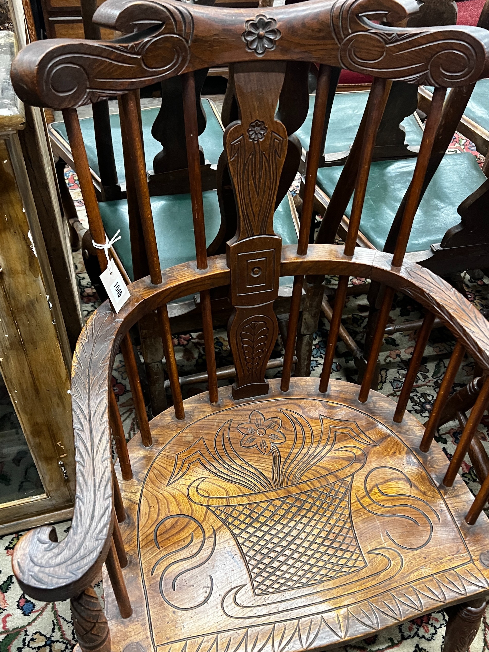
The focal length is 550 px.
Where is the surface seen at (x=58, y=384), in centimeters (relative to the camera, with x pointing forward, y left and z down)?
(115, 39, 12)

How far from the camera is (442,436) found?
1667 millimetres

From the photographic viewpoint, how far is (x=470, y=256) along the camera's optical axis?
4.63ft

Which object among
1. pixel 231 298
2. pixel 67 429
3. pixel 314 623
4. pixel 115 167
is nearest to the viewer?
pixel 314 623

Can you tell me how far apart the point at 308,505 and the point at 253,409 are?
0.23 metres

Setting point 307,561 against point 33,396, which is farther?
point 33,396

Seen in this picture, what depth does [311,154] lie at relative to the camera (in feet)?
2.88

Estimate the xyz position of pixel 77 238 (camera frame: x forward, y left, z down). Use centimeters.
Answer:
(218, 67, -35)

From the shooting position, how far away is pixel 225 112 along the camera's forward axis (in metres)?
1.00

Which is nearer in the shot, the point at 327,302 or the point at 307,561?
the point at 307,561

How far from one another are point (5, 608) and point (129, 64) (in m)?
1.25

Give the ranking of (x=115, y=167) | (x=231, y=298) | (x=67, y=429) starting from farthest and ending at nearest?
(x=115, y=167) → (x=67, y=429) → (x=231, y=298)

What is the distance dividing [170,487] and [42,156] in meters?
0.73

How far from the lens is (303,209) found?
0.94 metres

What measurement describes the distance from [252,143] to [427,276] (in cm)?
38

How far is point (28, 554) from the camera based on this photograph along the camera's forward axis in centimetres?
58

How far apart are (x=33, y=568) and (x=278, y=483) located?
51 cm

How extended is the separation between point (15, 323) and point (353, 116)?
53.6 inches

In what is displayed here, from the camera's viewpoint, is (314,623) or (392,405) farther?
(392,405)

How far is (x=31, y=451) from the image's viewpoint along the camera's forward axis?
49.1 inches

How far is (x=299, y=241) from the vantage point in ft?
3.20

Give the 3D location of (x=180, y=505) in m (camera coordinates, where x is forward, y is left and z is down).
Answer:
(0.96, 0.11, 0.31)

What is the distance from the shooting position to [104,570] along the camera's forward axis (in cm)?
87
